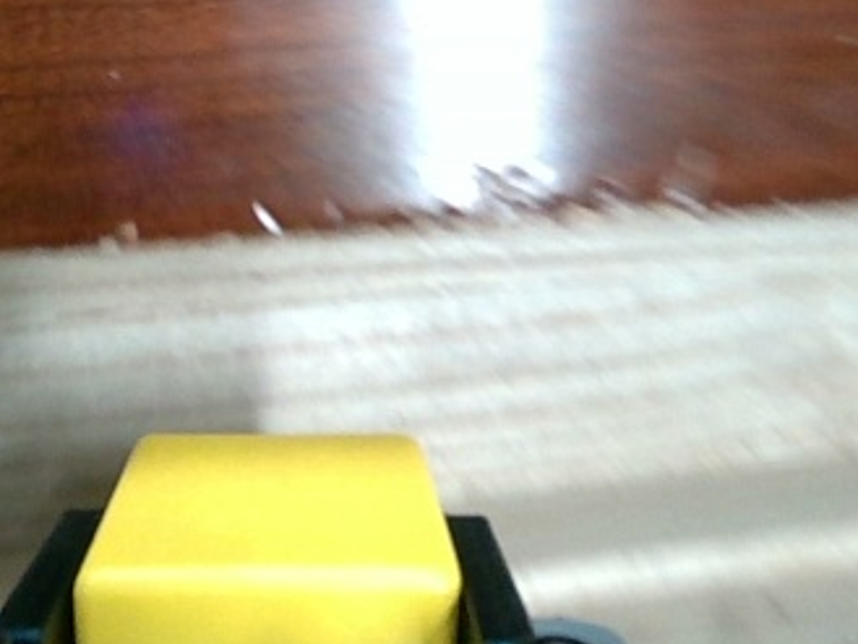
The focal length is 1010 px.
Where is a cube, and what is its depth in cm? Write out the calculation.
Position in the image: (267, 616)
Opposite edges: (76, 629), (478, 629)
Apparent size = 478 - 76 = 402 px
Real size ≈ 5.0 cm
Distance = focal length * real size / apparent size = 1010 * 5.0 / 402 = 12.6 cm
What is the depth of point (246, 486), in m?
0.150
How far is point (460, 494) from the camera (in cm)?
25.9
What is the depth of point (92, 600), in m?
0.122
